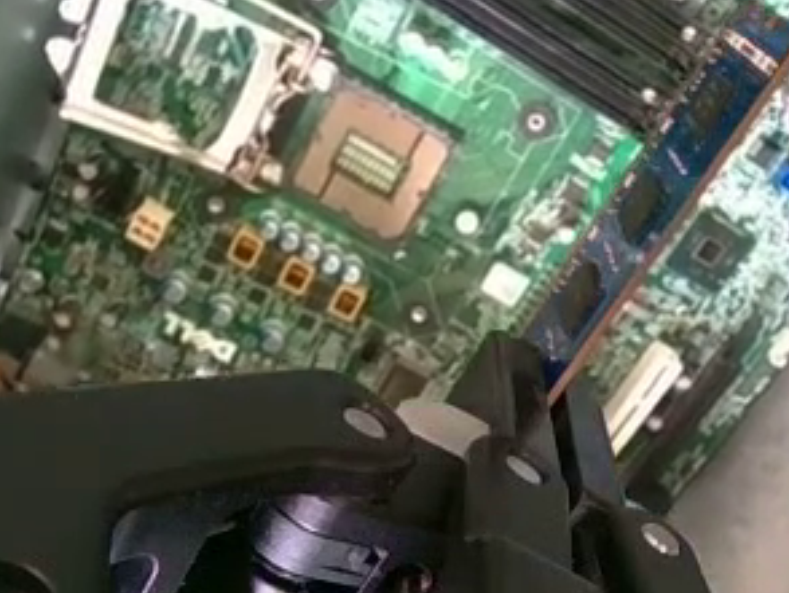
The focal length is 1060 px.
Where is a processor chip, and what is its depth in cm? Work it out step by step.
Pixel: (374, 162)
Edges: (313, 134), (428, 192)
Size in the image = √((428 - 313)² + (192 - 134)²) = 129 px
Real size ≈ 4.0 cm
Depth = focal length × real size / size in the image = 1060 × 4.0 / 129 = 32.9 cm
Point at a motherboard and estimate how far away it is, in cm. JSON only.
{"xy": [428, 76], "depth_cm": 32.2}
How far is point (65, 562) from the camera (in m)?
0.075
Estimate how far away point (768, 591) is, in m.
0.327
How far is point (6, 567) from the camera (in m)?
0.072
